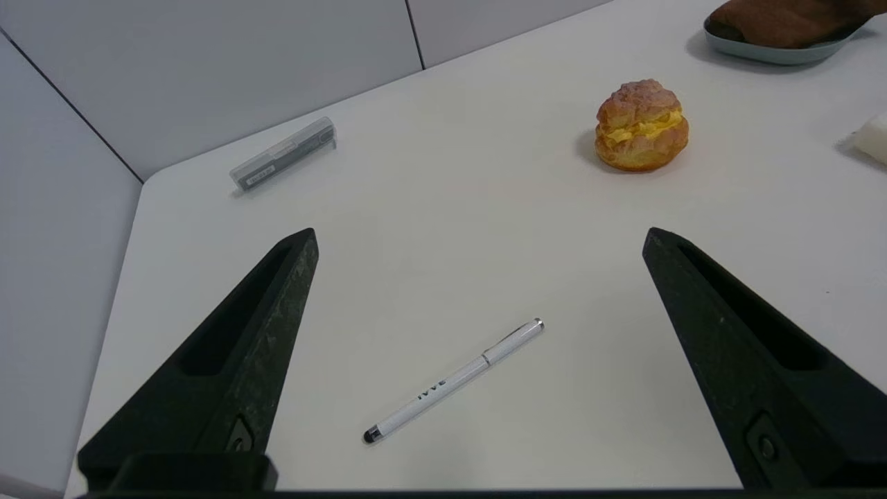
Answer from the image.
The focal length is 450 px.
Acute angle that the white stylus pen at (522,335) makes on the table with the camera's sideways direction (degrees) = 30
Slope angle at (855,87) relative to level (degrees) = 0
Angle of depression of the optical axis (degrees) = 46
